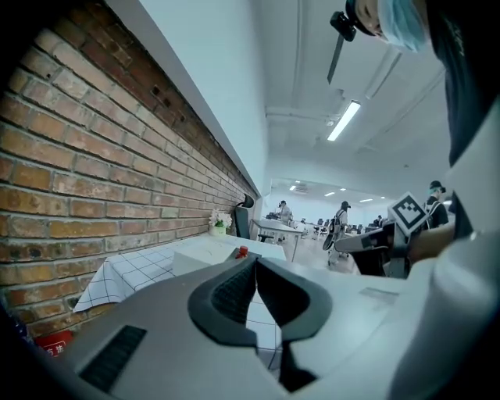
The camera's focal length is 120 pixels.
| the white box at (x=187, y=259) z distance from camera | 11.6in. |
